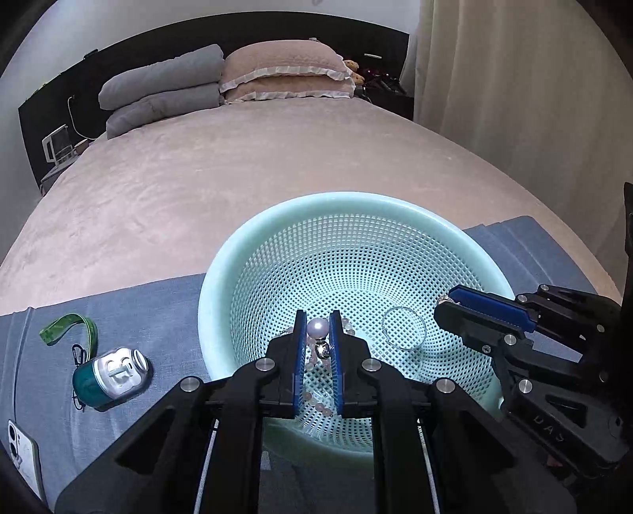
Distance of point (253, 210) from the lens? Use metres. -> 0.296 m
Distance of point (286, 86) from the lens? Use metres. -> 0.978 m
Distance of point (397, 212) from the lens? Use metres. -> 0.199 m
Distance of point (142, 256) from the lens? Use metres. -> 0.229 m
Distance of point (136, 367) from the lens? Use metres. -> 0.131 m
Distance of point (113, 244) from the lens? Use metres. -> 0.241 m
